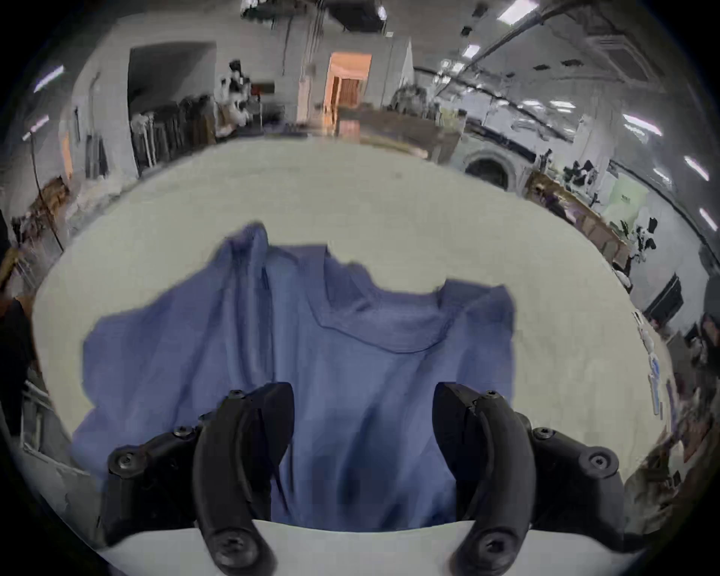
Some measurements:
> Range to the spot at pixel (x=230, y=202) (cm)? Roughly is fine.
I'd estimate 30 centimetres.
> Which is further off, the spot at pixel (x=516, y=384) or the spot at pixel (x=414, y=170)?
The spot at pixel (x=414, y=170) is further away.
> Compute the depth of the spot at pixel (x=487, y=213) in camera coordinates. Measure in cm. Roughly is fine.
It's 48 centimetres away.
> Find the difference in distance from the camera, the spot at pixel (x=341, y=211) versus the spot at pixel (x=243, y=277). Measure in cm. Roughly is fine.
The spot at pixel (x=341, y=211) is 11 centimetres farther back.
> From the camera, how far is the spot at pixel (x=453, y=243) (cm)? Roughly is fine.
Approximately 33 centimetres.
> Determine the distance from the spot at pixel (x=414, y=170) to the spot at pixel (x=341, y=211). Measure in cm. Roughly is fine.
Best guess: 42 centimetres.
